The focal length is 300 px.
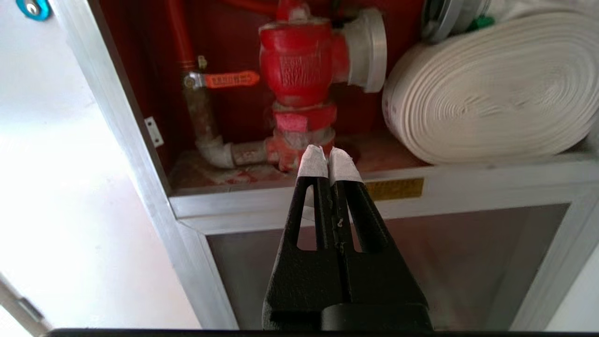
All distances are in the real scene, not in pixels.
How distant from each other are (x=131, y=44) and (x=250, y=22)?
17.2 centimetres

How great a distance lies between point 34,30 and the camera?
20.00 inches

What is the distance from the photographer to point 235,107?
531 millimetres

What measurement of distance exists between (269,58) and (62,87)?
0.438 meters

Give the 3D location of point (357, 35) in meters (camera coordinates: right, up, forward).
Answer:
(0.070, 0.165, 0.372)

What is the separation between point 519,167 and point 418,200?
0.457 feet

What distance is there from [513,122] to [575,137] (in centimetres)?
8.6

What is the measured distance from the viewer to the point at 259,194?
427mm

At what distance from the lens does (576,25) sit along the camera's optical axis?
1.140 feet

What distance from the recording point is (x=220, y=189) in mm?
435

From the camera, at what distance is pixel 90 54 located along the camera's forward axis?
325 mm

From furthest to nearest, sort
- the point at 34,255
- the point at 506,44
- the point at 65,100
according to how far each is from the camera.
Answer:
the point at 34,255 > the point at 65,100 > the point at 506,44

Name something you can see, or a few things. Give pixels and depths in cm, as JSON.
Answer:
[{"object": "smaller dark pane", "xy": [421, 262], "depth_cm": 50.9}, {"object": "white rolled hose", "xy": [486, 94], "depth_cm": 39.8}, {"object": "red valve", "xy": [299, 61], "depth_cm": 37.0}, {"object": "fire hydrant cabinet", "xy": [141, 154], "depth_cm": 39.1}, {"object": "small yellow plate", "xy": [395, 188], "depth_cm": 42.2}, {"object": "orange-handled lever", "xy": [229, 79], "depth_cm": 39.1}]

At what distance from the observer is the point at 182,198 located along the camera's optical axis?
433mm

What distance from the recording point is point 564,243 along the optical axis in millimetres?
484

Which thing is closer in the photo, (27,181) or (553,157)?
(553,157)

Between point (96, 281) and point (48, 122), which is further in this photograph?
point (96, 281)

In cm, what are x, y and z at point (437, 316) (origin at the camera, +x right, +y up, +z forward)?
(27.1, -28.8, 59.7)
